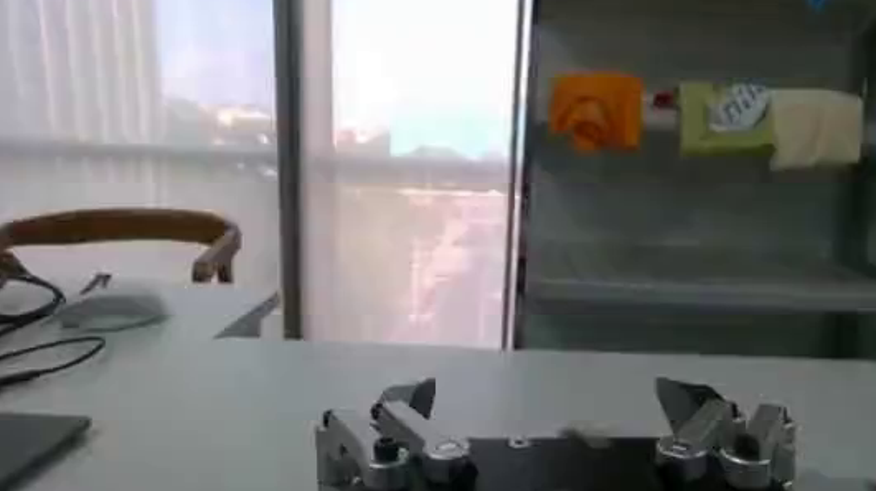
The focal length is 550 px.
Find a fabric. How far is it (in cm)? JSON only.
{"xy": [598, 99], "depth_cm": 107.3}
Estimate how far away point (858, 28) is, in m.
1.463
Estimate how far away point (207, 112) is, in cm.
168.8
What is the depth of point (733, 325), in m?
1.550
